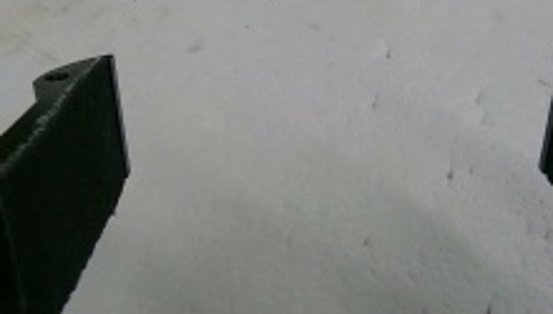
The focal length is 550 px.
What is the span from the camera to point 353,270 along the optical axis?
0.122m

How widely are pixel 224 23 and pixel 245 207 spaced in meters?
0.063

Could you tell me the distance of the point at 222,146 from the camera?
0.460ft

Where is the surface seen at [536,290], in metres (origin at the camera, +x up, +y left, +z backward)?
(-0.028, -0.056, -0.118)

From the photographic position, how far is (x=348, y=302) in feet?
0.387

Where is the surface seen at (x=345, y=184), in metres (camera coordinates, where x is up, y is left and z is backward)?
(-0.007, -0.017, -0.133)

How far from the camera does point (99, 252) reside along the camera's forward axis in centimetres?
12.5

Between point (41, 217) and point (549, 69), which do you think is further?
point (549, 69)

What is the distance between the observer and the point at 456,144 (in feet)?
0.455

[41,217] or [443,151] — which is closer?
[41,217]

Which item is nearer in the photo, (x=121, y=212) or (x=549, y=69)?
(x=121, y=212)

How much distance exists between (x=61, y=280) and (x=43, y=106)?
0.082ft

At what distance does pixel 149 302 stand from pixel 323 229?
0.041 metres

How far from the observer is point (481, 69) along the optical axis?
5.98 inches

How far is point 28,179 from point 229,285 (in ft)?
0.196

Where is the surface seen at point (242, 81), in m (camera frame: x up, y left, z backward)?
(0.021, 0.009, -0.152)

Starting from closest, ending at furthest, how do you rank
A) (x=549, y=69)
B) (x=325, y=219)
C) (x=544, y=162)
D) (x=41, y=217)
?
(x=41, y=217) → (x=544, y=162) → (x=325, y=219) → (x=549, y=69)

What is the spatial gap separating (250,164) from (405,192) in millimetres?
39

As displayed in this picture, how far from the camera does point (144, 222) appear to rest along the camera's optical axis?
129 mm

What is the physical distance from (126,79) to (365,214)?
0.251 feet

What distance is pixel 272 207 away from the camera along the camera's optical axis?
130mm

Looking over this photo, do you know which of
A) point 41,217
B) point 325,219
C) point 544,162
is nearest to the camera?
point 41,217

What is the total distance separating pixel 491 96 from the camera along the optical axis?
0.481 ft
